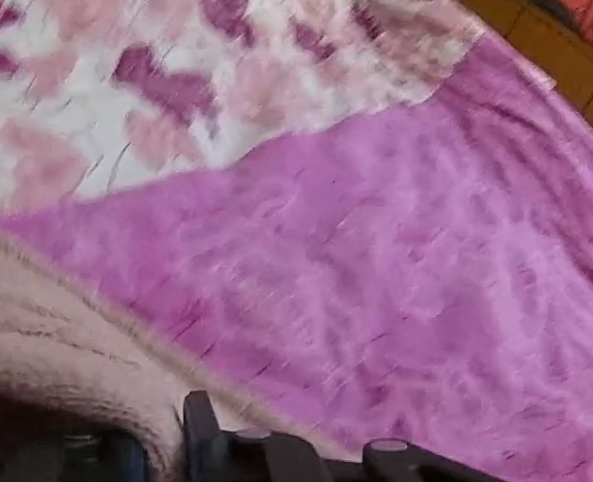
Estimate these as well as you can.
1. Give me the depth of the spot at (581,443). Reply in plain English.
The spot at (581,443) lies at roughly 13.5 in from the camera.
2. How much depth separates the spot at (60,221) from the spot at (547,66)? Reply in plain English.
The distance from the camera to the spot at (547,66) exceeds that to the spot at (60,221) by 72.9 in.
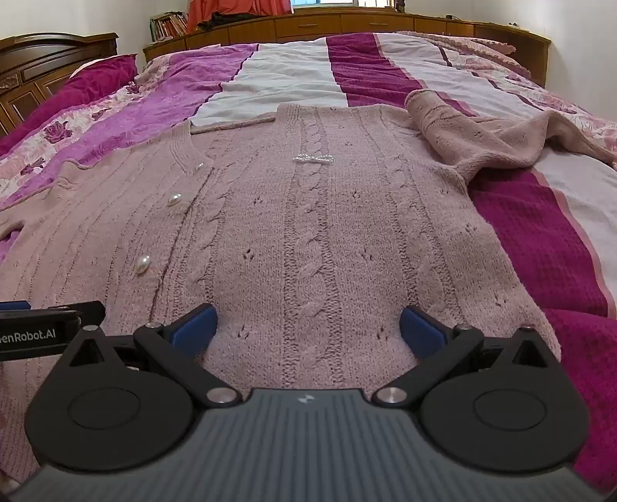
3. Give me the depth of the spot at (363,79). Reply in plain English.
The spot at (363,79) lies at roughly 21.9 in from the camera.
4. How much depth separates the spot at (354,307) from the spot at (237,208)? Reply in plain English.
The distance from the camera to the spot at (237,208) exceeds that to the spot at (354,307) by 2.5 in.
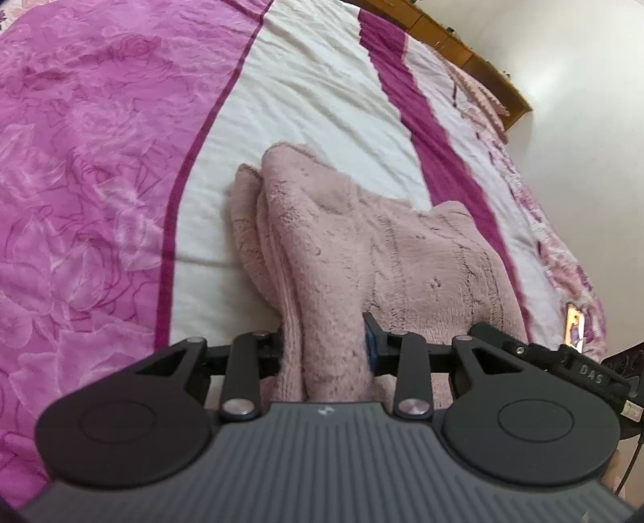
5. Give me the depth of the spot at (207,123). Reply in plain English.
The spot at (207,123) lies at roughly 9.6 in from the camera.
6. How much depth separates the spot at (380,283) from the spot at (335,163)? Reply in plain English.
The distance from the camera to the spot at (335,163) exceeds that to the spot at (380,283) by 5.3 in.
